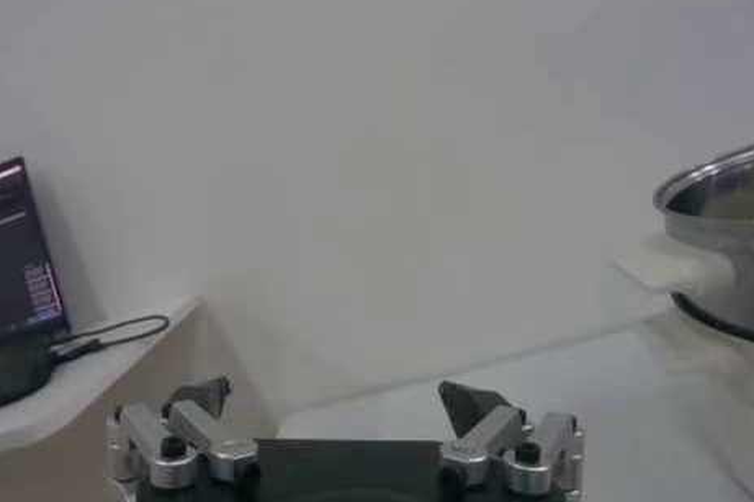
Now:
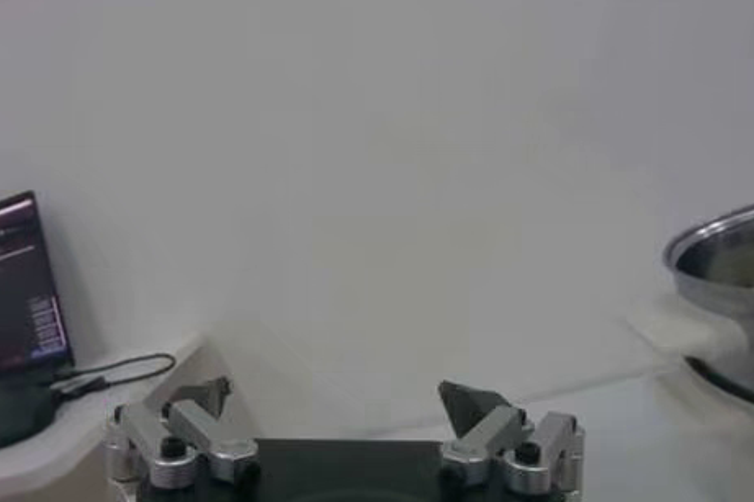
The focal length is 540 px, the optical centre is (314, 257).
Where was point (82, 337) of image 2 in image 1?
[77, 302]
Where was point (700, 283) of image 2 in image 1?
[690, 219]
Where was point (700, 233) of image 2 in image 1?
[693, 176]
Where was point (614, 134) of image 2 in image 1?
[608, 84]
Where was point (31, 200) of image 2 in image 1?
[21, 166]
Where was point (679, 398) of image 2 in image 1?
[669, 338]
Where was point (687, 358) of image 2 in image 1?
[674, 295]
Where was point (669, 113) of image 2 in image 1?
[665, 61]
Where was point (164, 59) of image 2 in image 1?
[149, 17]
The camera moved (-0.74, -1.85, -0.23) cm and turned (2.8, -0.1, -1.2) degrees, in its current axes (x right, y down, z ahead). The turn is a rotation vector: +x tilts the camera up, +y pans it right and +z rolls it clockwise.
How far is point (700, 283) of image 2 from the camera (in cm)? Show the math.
Match in image 1: (690, 219)
Lens distortion: small
Without the rotation = (690, 219) rotated by (-2.8, 0.1, 1.2) degrees = (691, 253)
Parallax in y = 253 - 283 = -30 px
Pixels from centre = 253 - 257 = -4 px
Depth = (focal length * move down - pixels from centre * move ahead) / parallax = (540 * (-1.85) - (-4) * (-0.23)) / (-30) = (-999 - 0.92) / (-30) = -999.92 / (-30) = 33.3 cm
